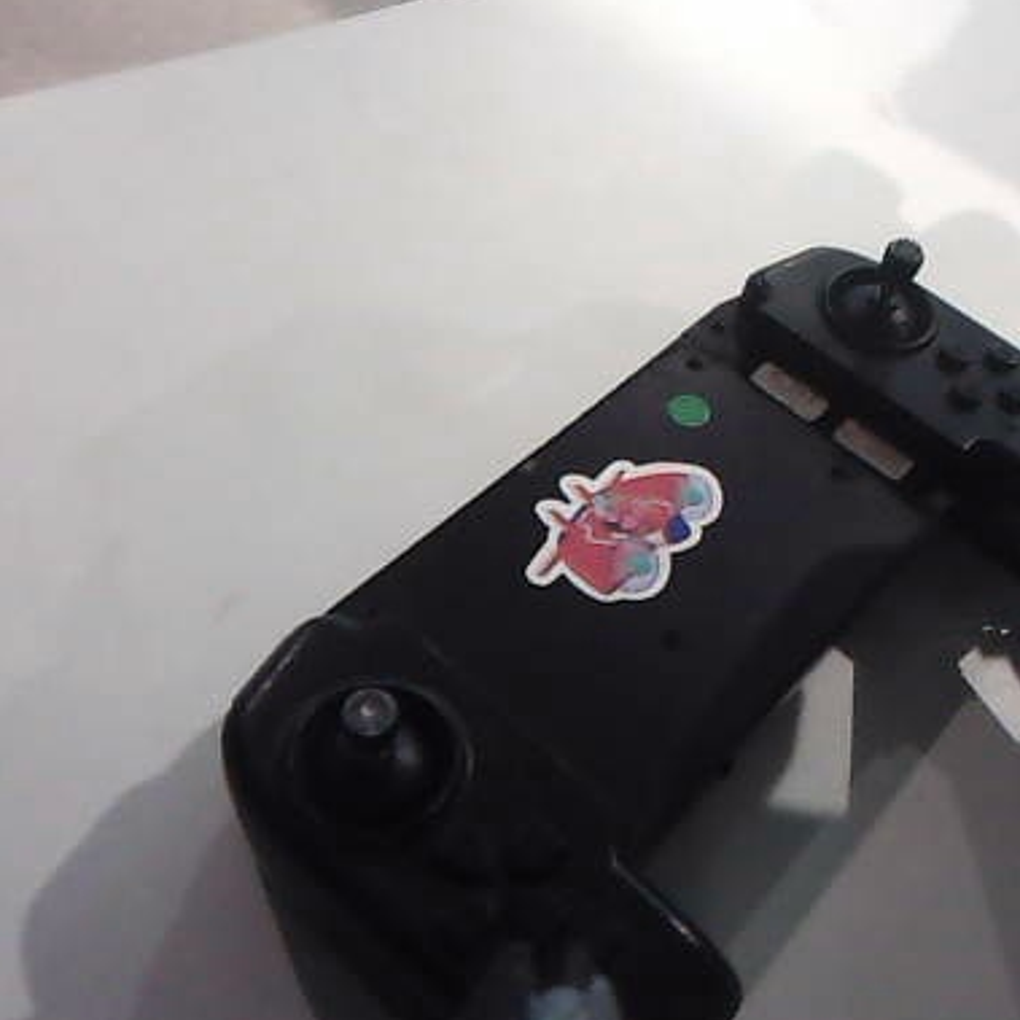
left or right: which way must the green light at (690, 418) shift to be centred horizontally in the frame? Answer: Left.
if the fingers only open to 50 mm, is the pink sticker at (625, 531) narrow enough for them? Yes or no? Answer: Yes.
